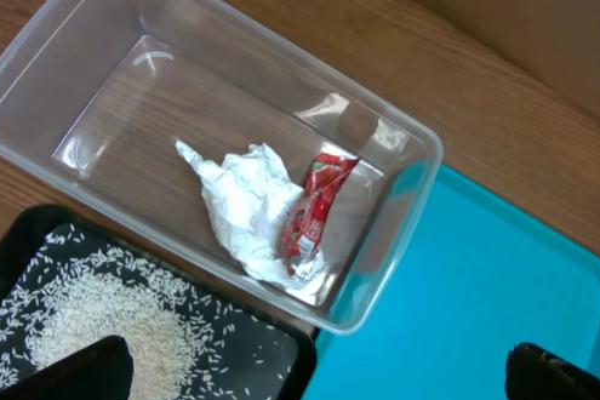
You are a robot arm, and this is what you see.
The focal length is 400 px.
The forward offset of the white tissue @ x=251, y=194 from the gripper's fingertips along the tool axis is 0.250 m.
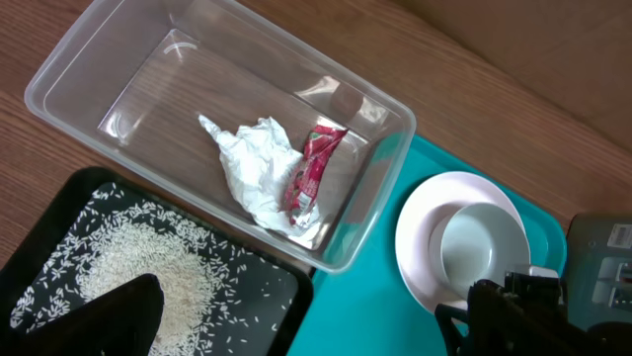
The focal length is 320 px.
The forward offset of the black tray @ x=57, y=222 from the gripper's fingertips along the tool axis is 0.201 m.
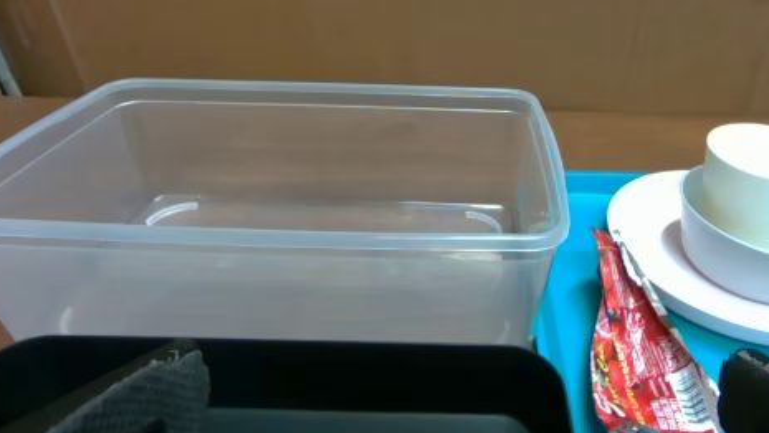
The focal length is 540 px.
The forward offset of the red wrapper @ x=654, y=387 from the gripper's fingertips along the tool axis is 0.132 m.
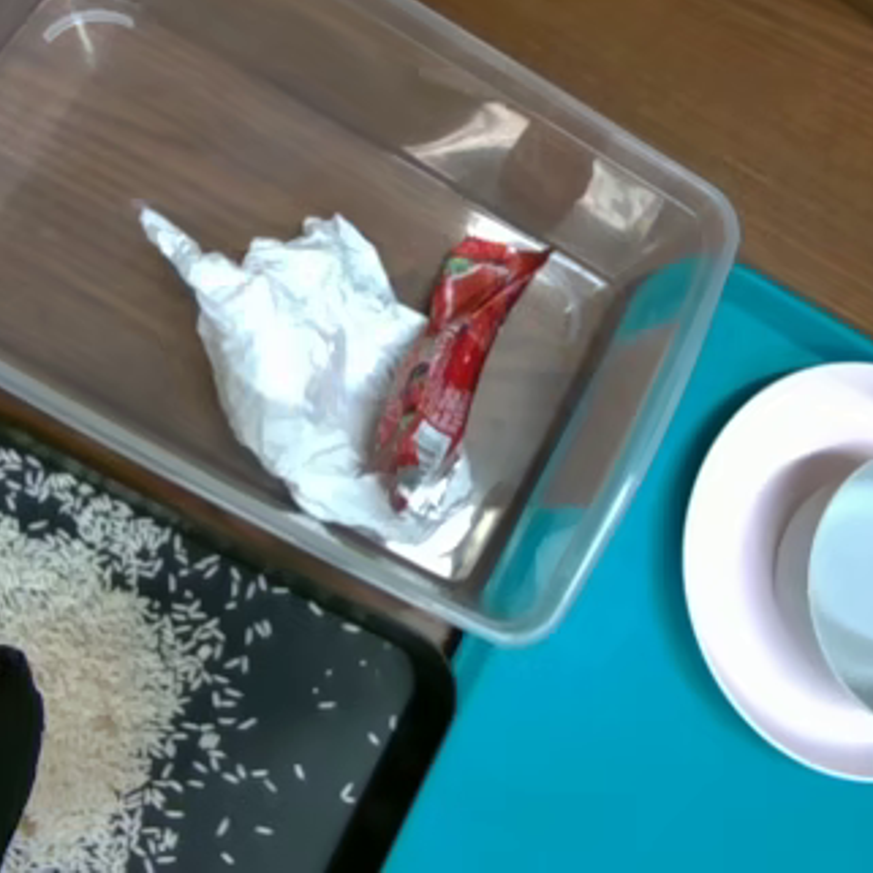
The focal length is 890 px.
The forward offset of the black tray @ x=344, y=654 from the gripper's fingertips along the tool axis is 0.211 m.
